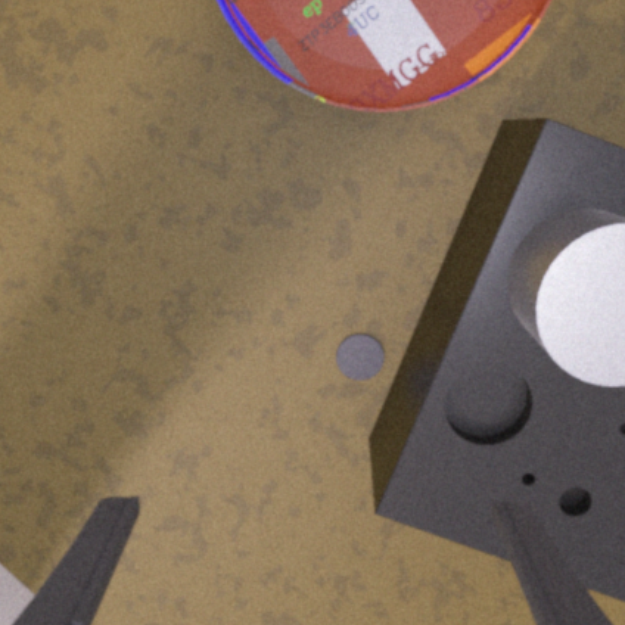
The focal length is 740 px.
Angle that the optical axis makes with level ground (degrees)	76 degrees
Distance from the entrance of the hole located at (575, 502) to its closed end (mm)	9 millimetres
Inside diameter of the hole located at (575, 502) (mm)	12 millimetres
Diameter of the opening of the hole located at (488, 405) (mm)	32 millimetres
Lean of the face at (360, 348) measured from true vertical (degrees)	90 degrees
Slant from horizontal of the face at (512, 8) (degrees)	25 degrees
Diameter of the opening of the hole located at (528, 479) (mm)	5 millimetres
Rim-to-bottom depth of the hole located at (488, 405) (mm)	9 millimetres
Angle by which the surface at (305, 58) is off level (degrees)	22 degrees
